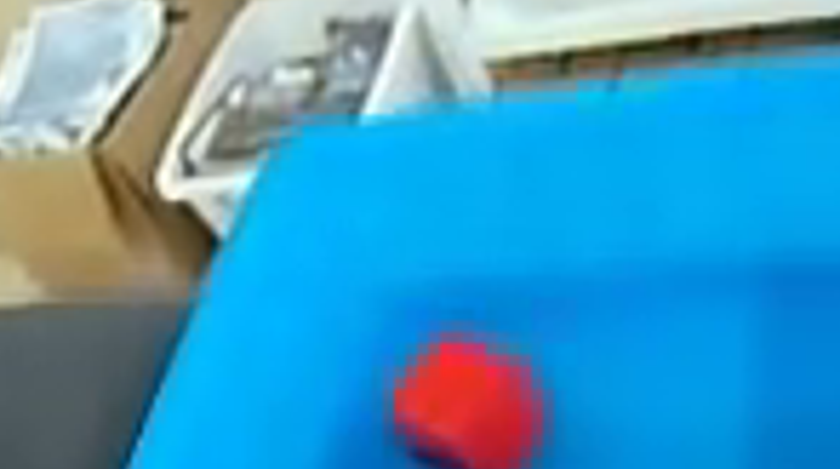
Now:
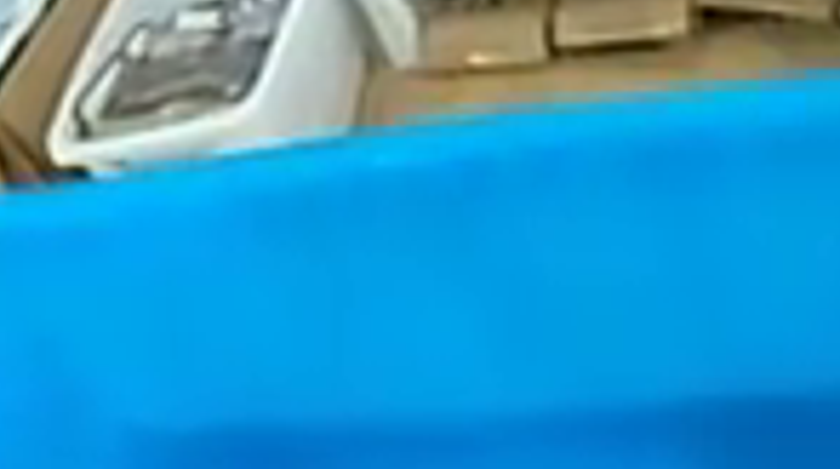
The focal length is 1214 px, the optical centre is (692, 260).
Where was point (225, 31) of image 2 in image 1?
[319, 86]
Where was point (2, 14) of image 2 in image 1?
[112, 61]
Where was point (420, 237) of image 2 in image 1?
[606, 154]
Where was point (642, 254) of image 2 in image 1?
[732, 166]
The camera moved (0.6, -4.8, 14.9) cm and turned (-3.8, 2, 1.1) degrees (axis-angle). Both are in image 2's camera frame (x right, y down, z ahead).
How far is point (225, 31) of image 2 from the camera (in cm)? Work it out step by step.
Same point in image 1: (319, 86)
Lens distortion: too large to triangulate
Depth ≈ 142.5 cm
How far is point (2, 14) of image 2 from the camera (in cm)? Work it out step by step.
Same point in image 1: (112, 61)
Lens distortion: too large to triangulate
Depth ≈ 132.8 cm
